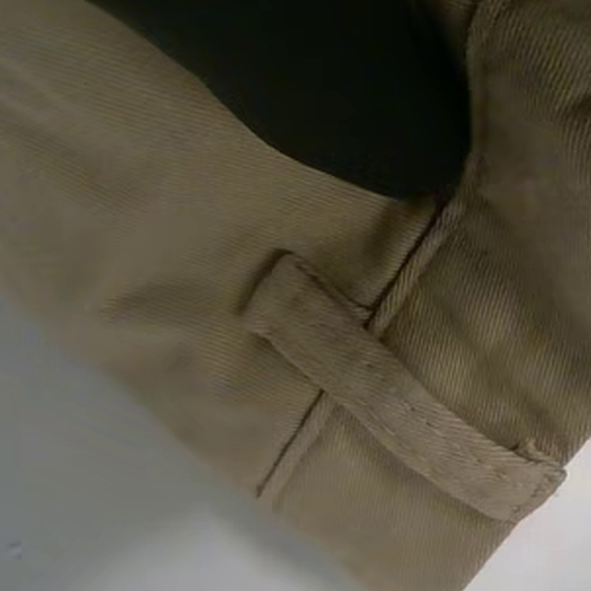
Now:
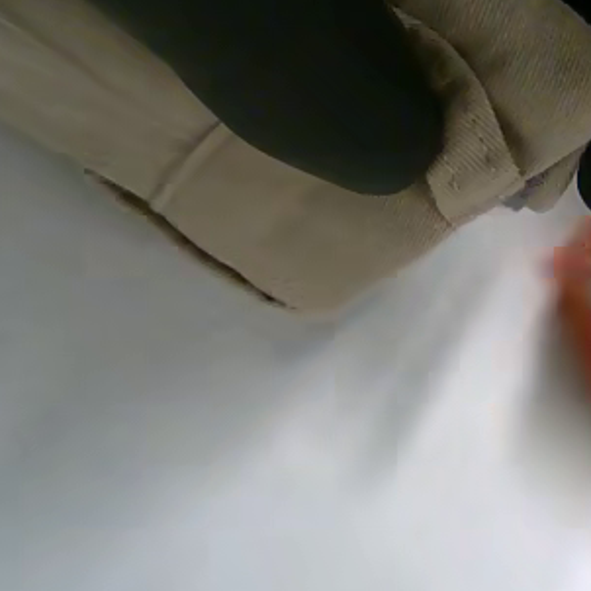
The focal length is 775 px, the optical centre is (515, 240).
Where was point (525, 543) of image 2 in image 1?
out of view
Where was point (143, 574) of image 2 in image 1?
out of view
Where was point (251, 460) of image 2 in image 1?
out of view
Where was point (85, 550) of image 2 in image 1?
out of view
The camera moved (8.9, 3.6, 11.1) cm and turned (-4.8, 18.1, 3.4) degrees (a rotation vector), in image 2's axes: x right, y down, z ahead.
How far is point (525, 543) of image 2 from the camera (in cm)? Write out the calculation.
Match in image 1: out of view, so can't triangulate
Depth ≈ 23.8 cm
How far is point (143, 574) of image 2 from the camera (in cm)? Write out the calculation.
Match in image 1: out of view, so can't triangulate
Depth ≈ 15.3 cm
